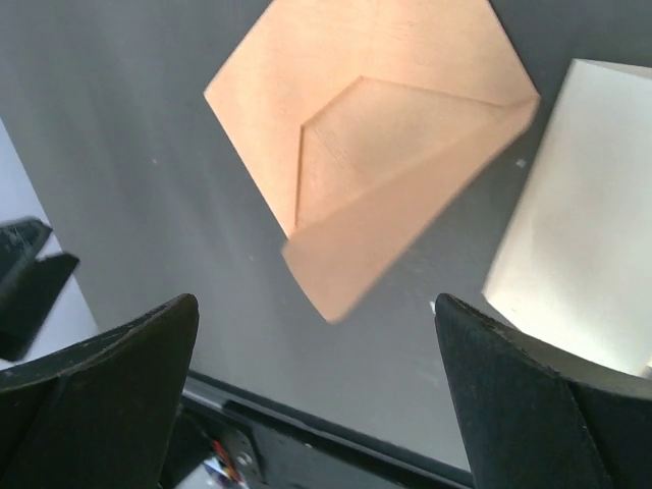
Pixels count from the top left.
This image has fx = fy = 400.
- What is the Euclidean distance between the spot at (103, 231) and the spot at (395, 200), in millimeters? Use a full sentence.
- Between the spot at (103, 231) and the spot at (395, 200), the distance is 375 mm.
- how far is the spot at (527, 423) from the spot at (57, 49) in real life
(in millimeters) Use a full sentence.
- From the spot at (57, 49) to the spot at (527, 423) it is 449 mm.
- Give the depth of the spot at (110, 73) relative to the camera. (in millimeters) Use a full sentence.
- The depth of the spot at (110, 73) is 320 mm.
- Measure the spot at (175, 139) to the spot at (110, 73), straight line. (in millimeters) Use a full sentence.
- The distance of the spot at (175, 139) from the spot at (110, 73) is about 87 mm.
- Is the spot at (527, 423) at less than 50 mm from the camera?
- no
